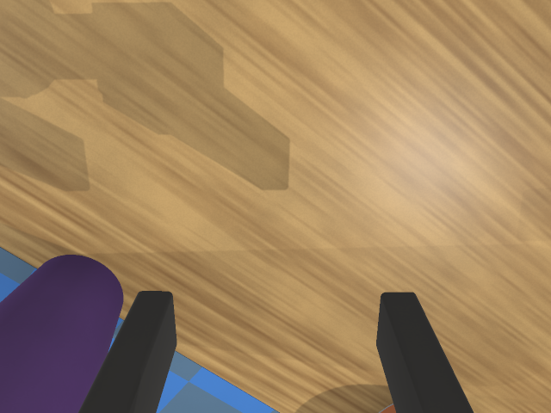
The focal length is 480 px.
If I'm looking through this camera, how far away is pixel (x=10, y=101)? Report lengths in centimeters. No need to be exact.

approximately 22 centimeters

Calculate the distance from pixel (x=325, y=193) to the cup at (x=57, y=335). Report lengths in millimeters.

approximately 135 millimeters

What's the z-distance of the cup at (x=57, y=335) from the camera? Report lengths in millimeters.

approximately 194 millimeters

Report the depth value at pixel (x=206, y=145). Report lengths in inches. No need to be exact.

approximately 9 inches

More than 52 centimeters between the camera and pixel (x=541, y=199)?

no

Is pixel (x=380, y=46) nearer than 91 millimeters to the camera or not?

no

